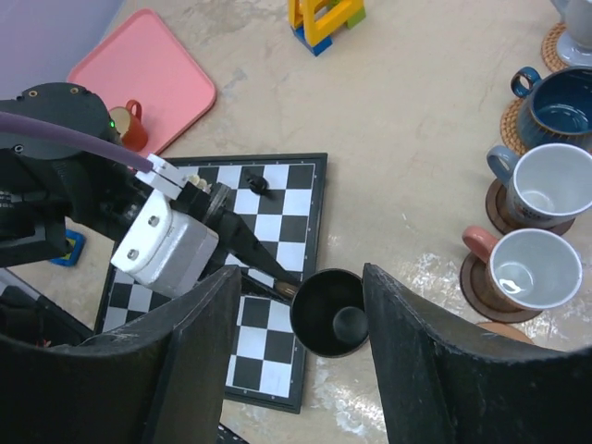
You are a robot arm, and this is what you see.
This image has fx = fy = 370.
What's the depth to the spot at 18,100? No need to be exact. 206 mm
What's the length of the vector from the spot at 436,207 to the spot at 75,173? No need to be exact. 369 mm
Need depth of the spot at 75,173 from the camera. No need to be exact. 210 mm
the depth at the spot at 11,248? No need to be exact. 247 mm
Is the spot at 340,77 nearer to the camera than the spot at 235,430, or the other way round? the spot at 235,430
Measure how far the spot at 505,131 and the spot at 235,430 are from each other. No need to be exact. 484 mm
